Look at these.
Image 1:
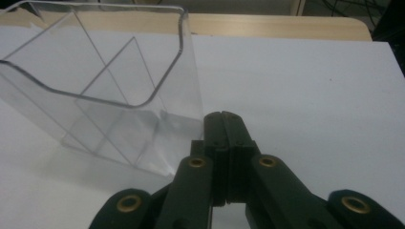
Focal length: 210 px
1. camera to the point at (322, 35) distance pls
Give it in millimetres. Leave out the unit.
300
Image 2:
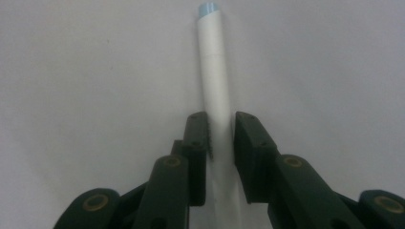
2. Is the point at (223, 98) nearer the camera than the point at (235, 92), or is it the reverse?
point at (223, 98)
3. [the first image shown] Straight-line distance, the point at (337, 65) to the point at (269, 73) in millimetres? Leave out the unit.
73
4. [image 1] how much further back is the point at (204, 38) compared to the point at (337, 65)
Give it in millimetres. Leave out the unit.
61
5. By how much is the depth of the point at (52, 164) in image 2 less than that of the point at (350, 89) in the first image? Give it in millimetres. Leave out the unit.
84
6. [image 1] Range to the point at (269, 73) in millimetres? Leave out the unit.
224
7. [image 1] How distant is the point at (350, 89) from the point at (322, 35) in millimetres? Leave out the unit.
141
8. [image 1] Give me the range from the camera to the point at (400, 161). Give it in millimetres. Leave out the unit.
149
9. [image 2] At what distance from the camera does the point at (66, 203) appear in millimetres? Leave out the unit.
112
